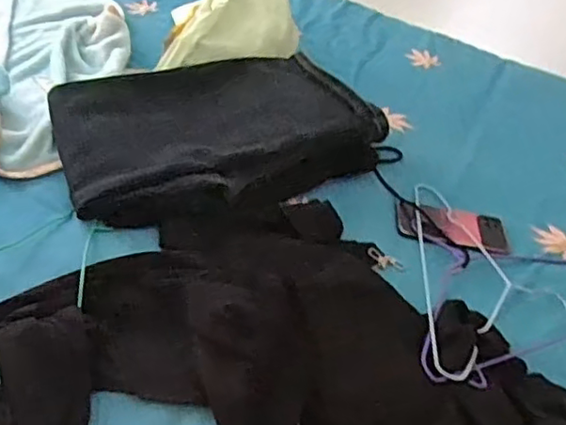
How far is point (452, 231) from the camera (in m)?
0.882
